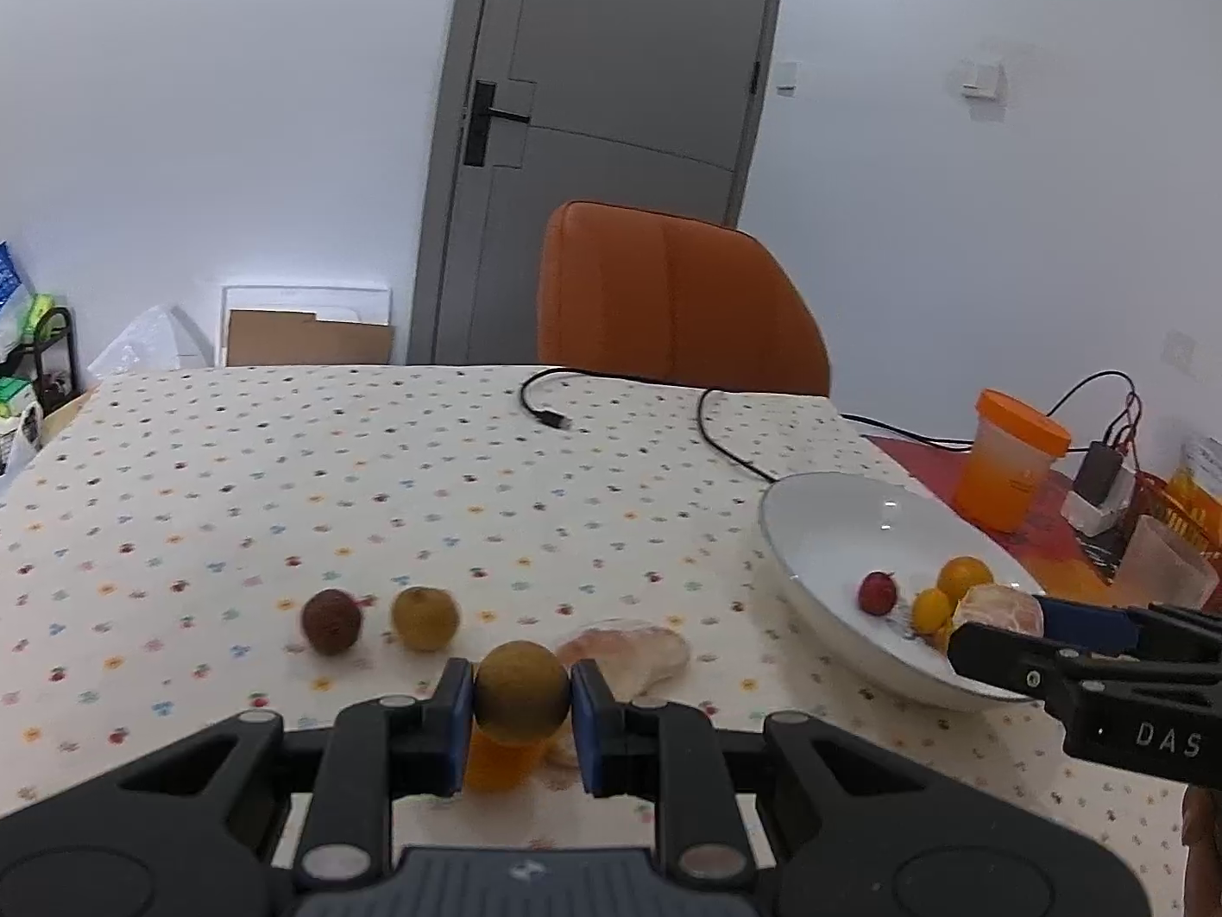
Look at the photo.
Suppose you skip the green-brown fruit at [425, 617] except when it is nearer the camera than the orange-lidded cup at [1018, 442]. Do you skip the green-brown fruit at [425, 617]?
a: yes
b: no

b

To drag a cursor across this photo from the dark brown fruit at [333, 617] to the orange-lidded cup, which way would you move the mouse, right or left?
a: right
b: left

a

To drag the orange-lidded cup away from the centre of the photo, which way should it be pulled, left or right?
a: left
b: right

b

For someone being photographed and looking back at this camera, is the green-brown fruit at [425, 617] on their left or right?
a: left
b: right

b

Slicing the image top to bottom at a point between the dark red fruit at [875, 591] and the dark brown fruit at [333, 617], would the dark brown fruit at [333, 617] be in the left or right half?
a: right
b: left

b

To push the dark red fruit at [875, 591] closer to the green-brown fruit at [425, 617], which way in the camera image should the gripper shove it, left or right?
a: right
b: left

b

